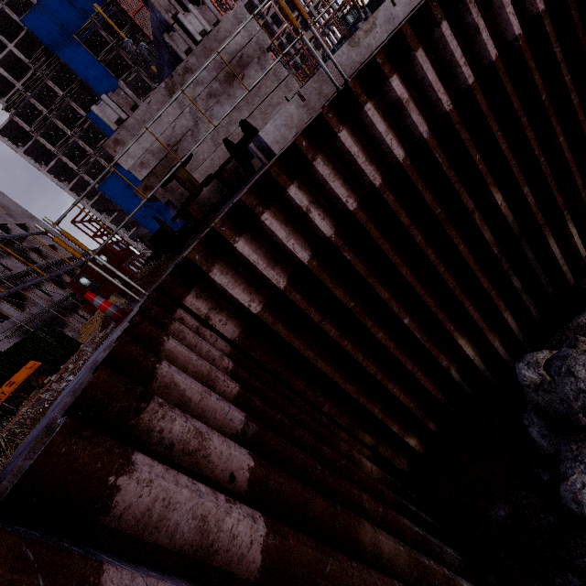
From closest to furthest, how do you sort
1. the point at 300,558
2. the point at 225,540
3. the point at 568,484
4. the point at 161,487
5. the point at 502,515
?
the point at 161,487, the point at 225,540, the point at 300,558, the point at 568,484, the point at 502,515

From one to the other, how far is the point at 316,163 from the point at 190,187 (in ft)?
9.42

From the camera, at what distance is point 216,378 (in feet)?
9.62

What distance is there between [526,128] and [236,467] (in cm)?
621

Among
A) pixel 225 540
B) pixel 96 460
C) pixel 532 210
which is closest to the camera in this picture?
pixel 96 460

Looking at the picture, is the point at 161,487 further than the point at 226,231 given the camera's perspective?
No

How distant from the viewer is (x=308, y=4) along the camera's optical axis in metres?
52.2

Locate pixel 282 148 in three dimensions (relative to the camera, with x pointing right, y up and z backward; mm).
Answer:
(-149, 2036, -4137)

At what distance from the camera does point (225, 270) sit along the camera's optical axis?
3.95 meters

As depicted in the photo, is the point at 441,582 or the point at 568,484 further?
the point at 568,484

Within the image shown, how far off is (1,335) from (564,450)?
30.9 m

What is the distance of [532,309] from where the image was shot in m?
5.73

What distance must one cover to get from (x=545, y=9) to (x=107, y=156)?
6704 centimetres

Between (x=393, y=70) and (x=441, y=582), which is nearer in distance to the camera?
(x=441, y=582)

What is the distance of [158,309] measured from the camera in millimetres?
3160

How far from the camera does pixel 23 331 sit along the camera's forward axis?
78.4 feet

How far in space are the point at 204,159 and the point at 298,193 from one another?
3.51 m

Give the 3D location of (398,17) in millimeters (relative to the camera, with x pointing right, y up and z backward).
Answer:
(1690, 4398, -4684)

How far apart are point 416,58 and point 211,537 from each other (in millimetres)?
5410

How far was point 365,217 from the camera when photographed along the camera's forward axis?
4.26 m

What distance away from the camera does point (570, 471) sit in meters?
3.65

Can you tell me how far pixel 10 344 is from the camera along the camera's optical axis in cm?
2197

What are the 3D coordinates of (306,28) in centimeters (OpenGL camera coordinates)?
(271, 5398, -5988)
